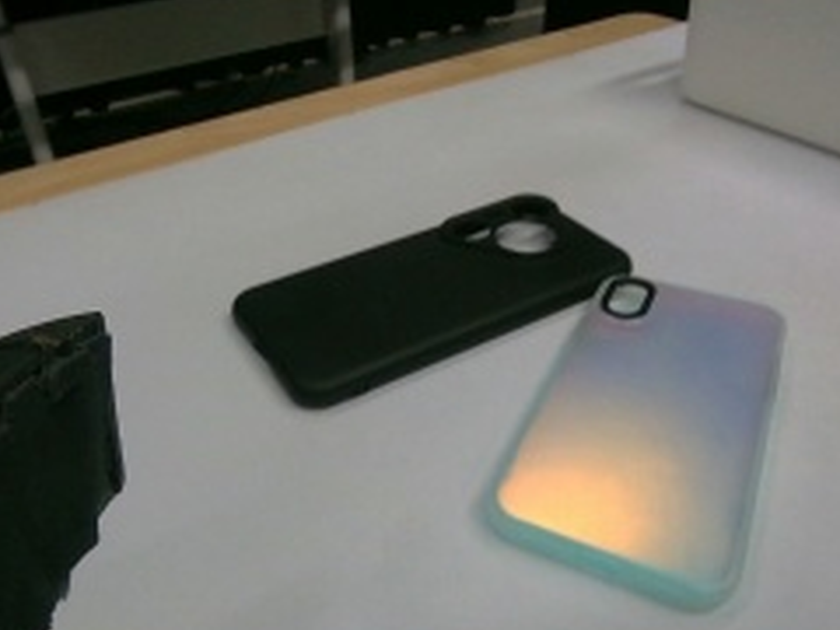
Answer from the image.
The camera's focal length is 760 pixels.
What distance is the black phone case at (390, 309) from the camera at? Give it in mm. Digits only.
306

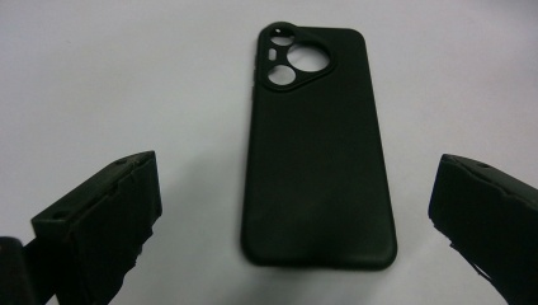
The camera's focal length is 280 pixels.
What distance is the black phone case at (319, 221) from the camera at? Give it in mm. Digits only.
136

